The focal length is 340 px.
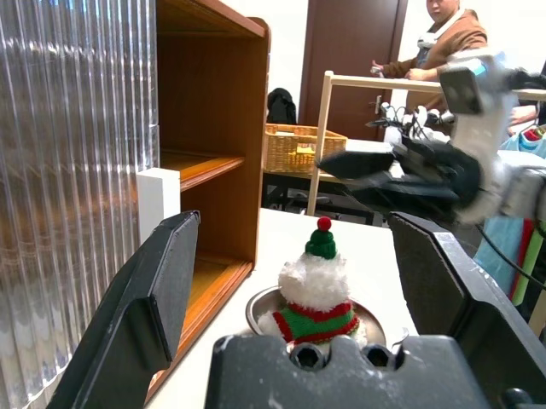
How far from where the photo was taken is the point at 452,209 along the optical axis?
24.8cm

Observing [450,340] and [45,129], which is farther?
[45,129]

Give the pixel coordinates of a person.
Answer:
[439,37]

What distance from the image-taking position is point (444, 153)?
26.6 cm

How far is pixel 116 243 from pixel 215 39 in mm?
294

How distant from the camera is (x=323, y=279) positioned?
331mm

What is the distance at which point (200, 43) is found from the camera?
1.382ft

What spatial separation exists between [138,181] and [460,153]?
0.245m

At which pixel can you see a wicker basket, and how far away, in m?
(303, 146), 1.083 m

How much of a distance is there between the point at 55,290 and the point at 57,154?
0.247 feet

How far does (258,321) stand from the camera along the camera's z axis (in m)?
0.369

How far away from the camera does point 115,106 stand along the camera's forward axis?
0.210m

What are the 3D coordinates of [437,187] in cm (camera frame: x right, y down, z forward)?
(11.7, -1.2, 23.8)

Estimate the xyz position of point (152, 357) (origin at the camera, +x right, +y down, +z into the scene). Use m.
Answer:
(-0.027, 0.034, 0.074)

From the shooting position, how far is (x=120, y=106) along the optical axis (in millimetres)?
215

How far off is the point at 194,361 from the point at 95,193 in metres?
0.196

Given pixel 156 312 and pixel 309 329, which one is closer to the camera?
pixel 156 312

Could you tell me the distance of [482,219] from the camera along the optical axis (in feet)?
0.942

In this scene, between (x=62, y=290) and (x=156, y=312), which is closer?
(x=156, y=312)
